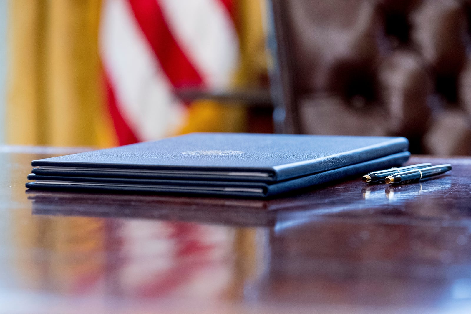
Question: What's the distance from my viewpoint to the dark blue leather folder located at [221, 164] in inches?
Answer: 31.3

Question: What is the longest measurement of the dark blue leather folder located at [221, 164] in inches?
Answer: 14.1

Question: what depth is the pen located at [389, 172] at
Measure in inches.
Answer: 36.2

